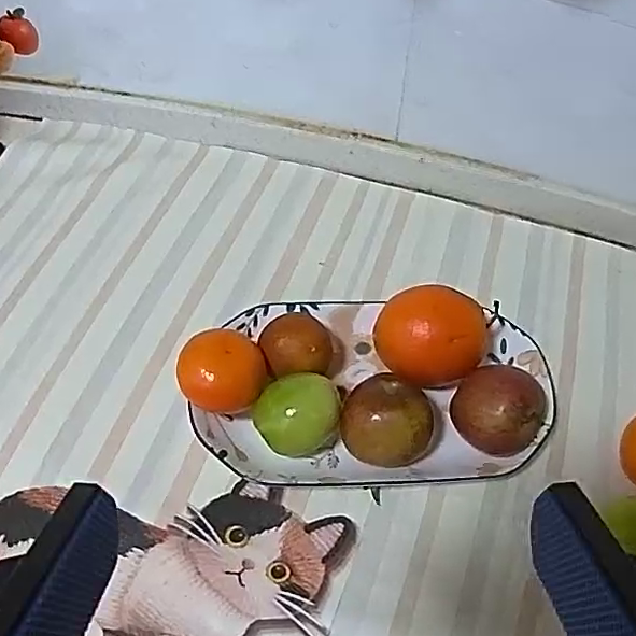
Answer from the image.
Query: I'm wondering whether the green apple at (295, 414) is less wide than 70 mm.
Result: Yes.
Query: Camera distance of the patterned oval plate?
Result: 475 mm.
Query: Give me the range from the camera to the green apple at (295, 414).
Result: 442 mm.
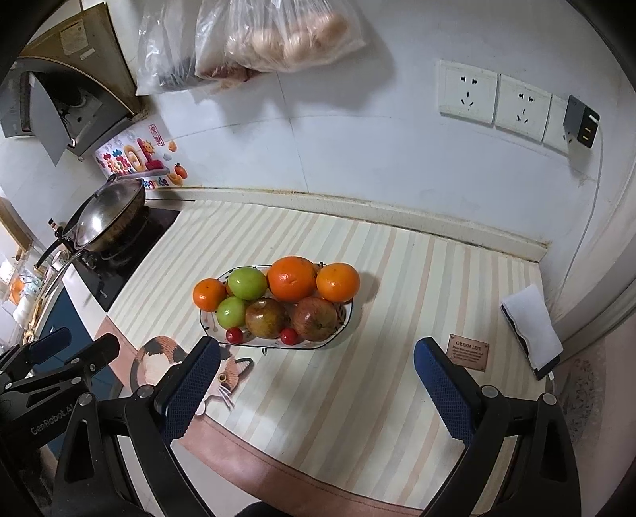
Query: I'm wondering whether the brownish fruit at (314, 318) is less wide than 30 mm.
Result: No.
Query: Camera distance of the brown label at (464, 352)?
Result: 319 mm.
Query: Give me the range from the camera to the brownish fruit at (314, 318).
Result: 335 mm.
